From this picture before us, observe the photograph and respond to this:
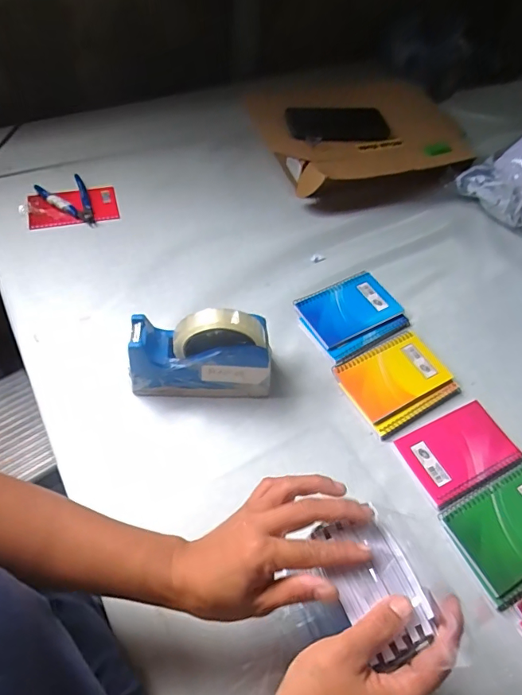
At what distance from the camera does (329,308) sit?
0.61m

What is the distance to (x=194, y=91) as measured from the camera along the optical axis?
37.04 inches

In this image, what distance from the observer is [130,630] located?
39.1 centimetres

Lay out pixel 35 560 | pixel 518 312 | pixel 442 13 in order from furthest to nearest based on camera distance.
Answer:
pixel 442 13 → pixel 518 312 → pixel 35 560

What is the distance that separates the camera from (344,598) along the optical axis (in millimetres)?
306

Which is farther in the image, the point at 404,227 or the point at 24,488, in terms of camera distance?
the point at 404,227

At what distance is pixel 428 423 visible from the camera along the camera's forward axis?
1.740 feet

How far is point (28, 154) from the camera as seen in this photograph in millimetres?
746

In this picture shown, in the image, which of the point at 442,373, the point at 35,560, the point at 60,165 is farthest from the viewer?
the point at 60,165

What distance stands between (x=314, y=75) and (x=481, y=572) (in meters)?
1.06

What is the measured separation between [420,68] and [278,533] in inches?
42.74

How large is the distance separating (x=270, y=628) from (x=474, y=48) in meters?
1.15

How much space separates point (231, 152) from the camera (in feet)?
2.73

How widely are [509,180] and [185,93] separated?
64.3 cm

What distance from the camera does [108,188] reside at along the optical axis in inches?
28.45

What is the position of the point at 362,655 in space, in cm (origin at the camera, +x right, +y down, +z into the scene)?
(6.2, 18.8, 27.5)

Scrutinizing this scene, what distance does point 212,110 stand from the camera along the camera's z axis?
912 millimetres

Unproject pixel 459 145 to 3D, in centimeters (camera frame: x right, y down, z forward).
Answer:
(33.9, -34.4, 76.9)

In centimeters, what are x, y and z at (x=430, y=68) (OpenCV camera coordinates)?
(37.9, -62.4, 100.8)

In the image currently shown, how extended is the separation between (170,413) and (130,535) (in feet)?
0.63

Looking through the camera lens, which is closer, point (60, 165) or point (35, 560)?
point (35, 560)

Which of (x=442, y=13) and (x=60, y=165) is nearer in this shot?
(x=60, y=165)

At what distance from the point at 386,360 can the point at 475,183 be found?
36.4cm
